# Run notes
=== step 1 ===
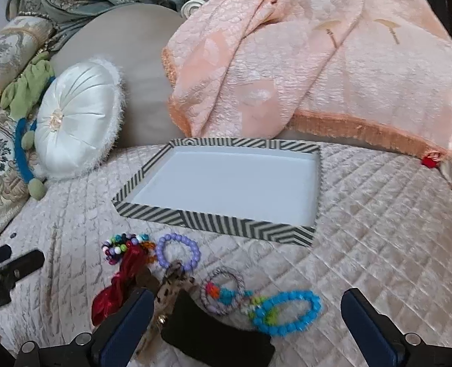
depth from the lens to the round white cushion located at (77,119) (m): 0.52
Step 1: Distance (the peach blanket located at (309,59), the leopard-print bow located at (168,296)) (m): 0.50
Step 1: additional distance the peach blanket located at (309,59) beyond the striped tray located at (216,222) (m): 0.12
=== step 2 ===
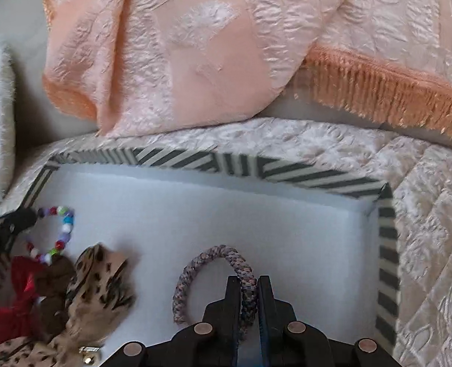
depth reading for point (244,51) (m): 0.16
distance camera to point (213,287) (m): 0.12
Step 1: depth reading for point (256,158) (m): 0.47
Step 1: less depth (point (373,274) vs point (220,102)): point (373,274)
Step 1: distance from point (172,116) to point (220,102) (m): 0.12
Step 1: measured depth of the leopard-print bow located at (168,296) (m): 0.21
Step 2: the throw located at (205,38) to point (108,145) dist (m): 0.19
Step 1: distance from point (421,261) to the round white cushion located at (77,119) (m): 0.80
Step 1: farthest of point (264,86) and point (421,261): point (264,86)
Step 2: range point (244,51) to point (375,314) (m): 0.19
